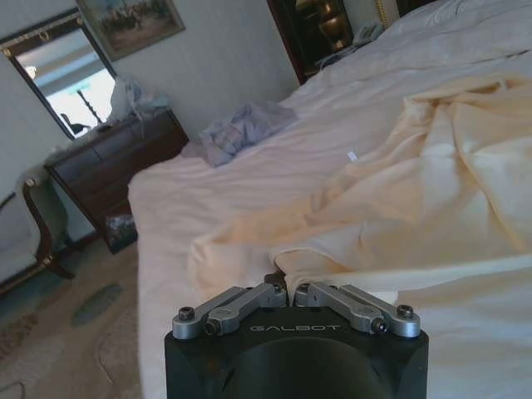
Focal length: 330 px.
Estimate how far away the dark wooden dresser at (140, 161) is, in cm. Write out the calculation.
Actual size ≈ 113.5 cm
Edges: (80, 209), (182, 129)
Size in the image = √((182 − 80)² + (209 − 129)²) = 130 px
Distance = focal length × actual size / size in the image = 330 × 113.5 / 130 = 288.1 cm
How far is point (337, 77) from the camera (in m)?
1.56
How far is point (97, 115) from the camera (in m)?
3.13
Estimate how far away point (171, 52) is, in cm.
330.8
